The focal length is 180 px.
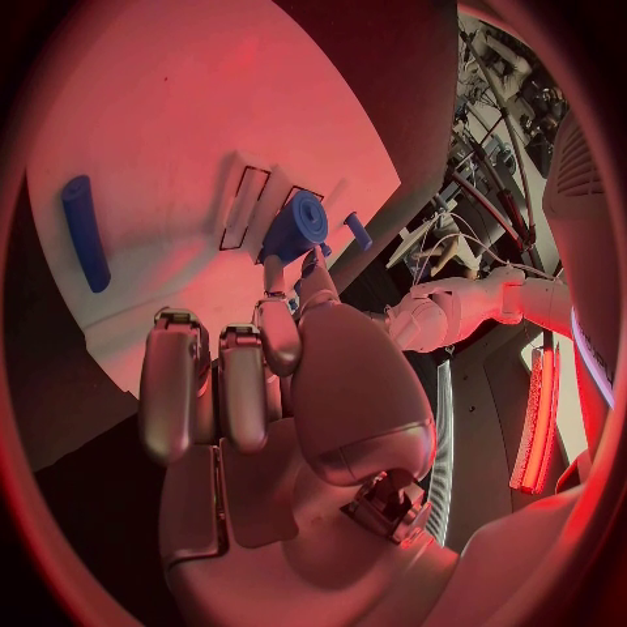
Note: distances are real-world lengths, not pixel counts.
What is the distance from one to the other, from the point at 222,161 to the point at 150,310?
0.377 feet

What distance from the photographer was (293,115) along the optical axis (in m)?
0.079

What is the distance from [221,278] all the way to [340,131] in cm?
14.9

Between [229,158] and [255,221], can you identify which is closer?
[229,158]

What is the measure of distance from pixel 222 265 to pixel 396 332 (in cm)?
28.9

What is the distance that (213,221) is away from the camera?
4.11 inches

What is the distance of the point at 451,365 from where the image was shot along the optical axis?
258.6cm

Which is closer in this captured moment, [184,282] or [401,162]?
[184,282]

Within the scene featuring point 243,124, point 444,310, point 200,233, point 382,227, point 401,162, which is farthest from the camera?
point 382,227

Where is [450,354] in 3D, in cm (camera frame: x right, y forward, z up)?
(272.7, 270.8, -64.7)

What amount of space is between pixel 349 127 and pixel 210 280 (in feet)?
0.529

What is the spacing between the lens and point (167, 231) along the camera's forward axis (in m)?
0.083

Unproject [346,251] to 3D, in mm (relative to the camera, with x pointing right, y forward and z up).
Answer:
(85, 379, 110)

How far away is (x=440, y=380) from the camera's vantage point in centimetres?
258.8

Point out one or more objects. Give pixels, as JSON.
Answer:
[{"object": "longer blue peg", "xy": [85, 233]}, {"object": "stubby blue cylinder", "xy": [295, 227]}]

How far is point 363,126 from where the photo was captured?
113 mm

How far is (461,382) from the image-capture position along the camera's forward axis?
7.110 ft

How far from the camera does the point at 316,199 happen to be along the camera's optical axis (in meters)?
0.117
